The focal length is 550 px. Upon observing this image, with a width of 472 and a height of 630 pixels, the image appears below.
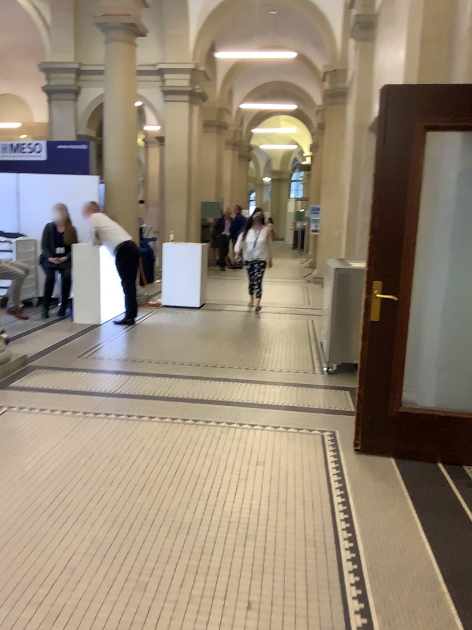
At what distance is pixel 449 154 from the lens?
3.57 meters

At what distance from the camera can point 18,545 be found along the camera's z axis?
239 centimetres

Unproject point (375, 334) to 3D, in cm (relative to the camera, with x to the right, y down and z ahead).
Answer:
(82, 11, 320)

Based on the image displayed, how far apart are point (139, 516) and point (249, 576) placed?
26.2 inches

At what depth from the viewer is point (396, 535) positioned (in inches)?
99.4

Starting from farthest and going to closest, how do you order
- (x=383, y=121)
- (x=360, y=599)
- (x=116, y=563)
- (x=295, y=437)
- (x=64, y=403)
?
(x=64, y=403) > (x=295, y=437) > (x=383, y=121) > (x=116, y=563) > (x=360, y=599)

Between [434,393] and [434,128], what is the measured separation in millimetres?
1642

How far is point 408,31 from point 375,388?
2.63 metres

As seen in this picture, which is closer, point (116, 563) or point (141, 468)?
point (116, 563)

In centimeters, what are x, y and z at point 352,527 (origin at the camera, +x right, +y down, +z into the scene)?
(55, 99, 258)

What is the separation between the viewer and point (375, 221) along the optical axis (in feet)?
10.3

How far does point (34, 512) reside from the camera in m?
2.63

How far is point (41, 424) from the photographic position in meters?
3.66

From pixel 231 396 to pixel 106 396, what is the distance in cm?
100

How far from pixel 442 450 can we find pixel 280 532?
4.27ft

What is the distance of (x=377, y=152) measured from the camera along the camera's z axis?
3.12 metres

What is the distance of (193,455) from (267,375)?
1.67m

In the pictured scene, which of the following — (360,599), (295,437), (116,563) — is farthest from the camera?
(295,437)

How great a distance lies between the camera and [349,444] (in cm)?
352

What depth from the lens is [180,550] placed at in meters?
2.37

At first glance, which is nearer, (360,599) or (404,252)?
(360,599)

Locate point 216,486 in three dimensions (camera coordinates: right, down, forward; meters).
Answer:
(-0.11, 0.92, 2.95)
